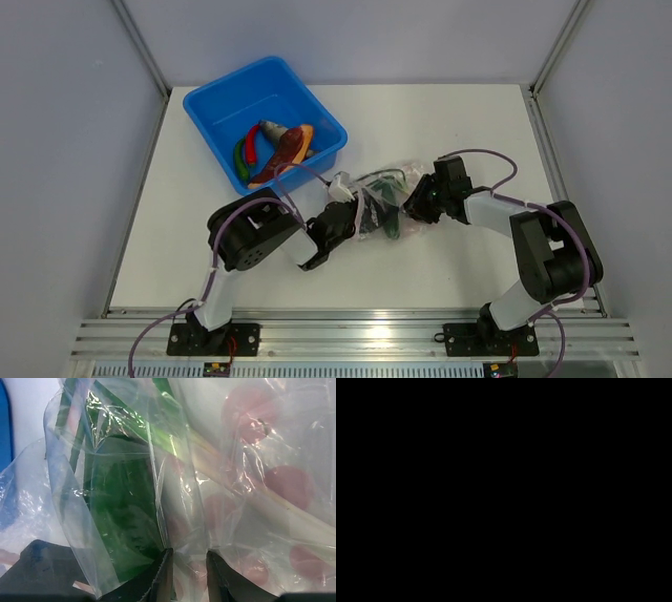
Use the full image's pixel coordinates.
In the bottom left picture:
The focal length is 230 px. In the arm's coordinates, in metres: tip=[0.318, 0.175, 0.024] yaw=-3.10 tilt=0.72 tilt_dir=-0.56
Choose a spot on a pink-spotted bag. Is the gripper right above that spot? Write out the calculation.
Pink-spotted bag: pixel (254, 496)
Where the gripper would land: (188, 545)
Offset right in the image ≈ 0.035 m
Offset up in the image ≈ 0.039 m
Image right, in the arm's axes = (cos(yaw), sin(yaw)) = (cos(-3.10), sin(-3.10)) = (-0.999, -0.042)
Image up, in the arm's axes = (-sin(yaw), cos(yaw)) = (0.042, -0.999)
Move = offset right × image right + offset up × image up = 0.035 × (-0.999, -0.042) + 0.039 × (0.042, -0.999) = (-0.033, -0.040) m
Target = tip + move = (0.318, 0.175) + (-0.033, -0.040) = (0.285, 0.135) m
Distance to move = √((-0.033)² + (-0.040)²) = 0.052 m
Lined up (within 0.02 m)? 0.052 ≥ 0.02, so no
